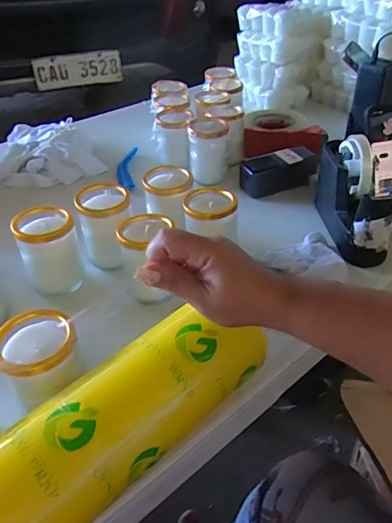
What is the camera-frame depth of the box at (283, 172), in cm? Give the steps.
Edge pixels: (239, 182), (318, 160)
True size across the line of sight ≈ 13.9 cm
Size in pixels = √((318 − 239)² + (182 − 160)²) = 82 px
Focal length ≈ 440 px
Distance from the camera = focal length × true size / size in pixels = 440 × 13.9 / 82 = 74.6 cm
